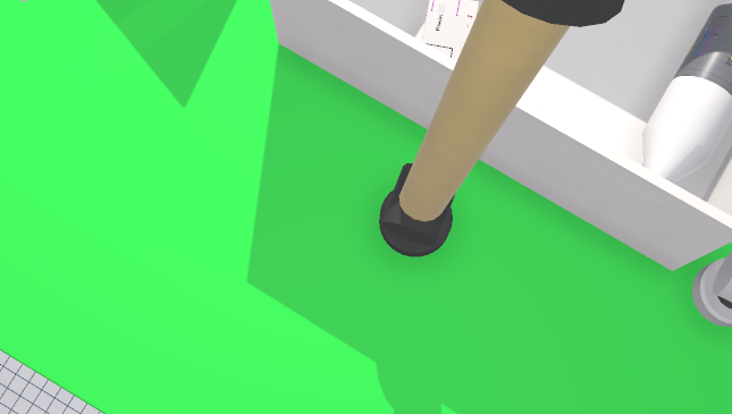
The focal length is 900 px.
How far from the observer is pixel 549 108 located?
120.4cm

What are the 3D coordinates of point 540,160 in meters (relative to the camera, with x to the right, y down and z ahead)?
(0.208, -0.055, 1.072)

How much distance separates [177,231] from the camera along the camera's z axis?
1163 mm

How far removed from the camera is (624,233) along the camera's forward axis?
113.0 centimetres

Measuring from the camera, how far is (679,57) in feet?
4.01

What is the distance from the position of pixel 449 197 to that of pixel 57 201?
54.4cm

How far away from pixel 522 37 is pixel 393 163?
66.5 cm

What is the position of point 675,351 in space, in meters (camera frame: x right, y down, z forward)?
(0.388, 0.181, 1.132)

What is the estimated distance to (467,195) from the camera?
3.864 feet

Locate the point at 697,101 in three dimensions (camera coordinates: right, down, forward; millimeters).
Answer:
(407, -130, 1115)

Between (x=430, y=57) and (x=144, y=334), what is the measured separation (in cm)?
50.1

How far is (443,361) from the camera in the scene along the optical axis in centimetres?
112.6

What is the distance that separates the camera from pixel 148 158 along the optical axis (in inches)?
46.72

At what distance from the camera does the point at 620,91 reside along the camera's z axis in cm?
121.0

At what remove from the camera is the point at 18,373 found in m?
1.73
